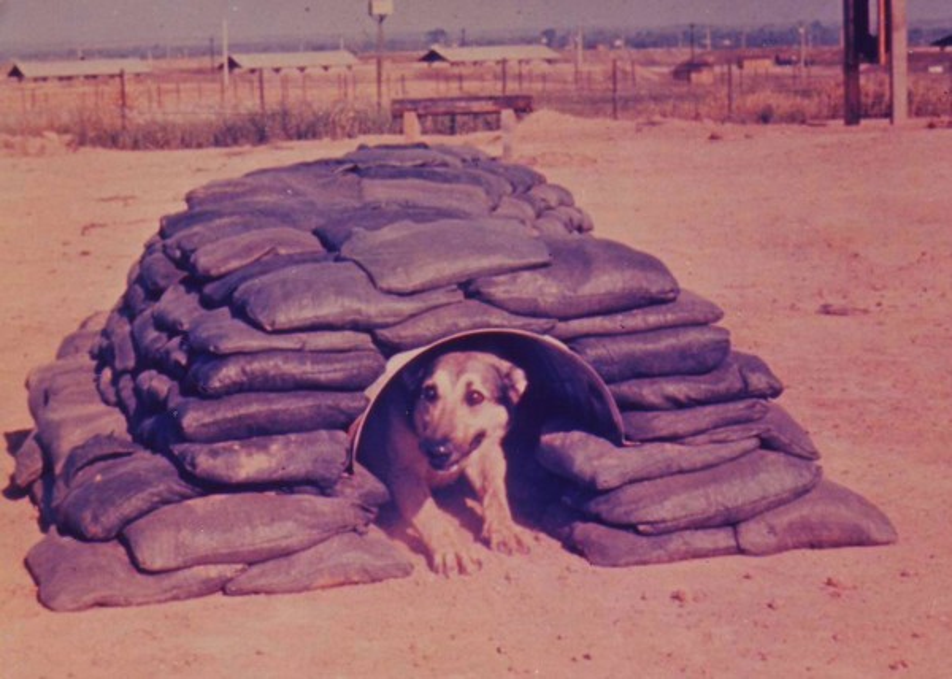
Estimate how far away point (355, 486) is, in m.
6.09
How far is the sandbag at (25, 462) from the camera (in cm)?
714.1
